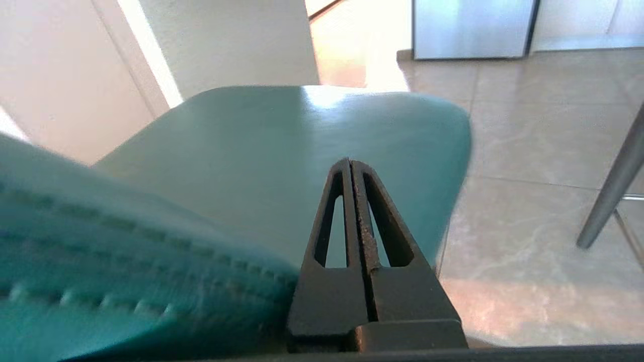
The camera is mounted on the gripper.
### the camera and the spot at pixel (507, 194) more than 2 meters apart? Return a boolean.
False

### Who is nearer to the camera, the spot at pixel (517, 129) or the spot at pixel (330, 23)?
That's the spot at pixel (517, 129).

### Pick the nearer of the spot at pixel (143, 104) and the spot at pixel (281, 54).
The spot at pixel (281, 54) is nearer.

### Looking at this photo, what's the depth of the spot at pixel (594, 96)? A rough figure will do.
Its depth is about 1.5 meters.

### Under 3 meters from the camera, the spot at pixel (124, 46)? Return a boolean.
True

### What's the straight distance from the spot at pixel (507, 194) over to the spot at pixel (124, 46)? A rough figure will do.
The distance is about 1.8 meters.

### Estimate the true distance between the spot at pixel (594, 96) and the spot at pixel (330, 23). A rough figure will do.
Best guess: 2.3 meters.

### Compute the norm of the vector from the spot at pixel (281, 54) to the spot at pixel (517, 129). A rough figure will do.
Around 1.0 meters, point to point.

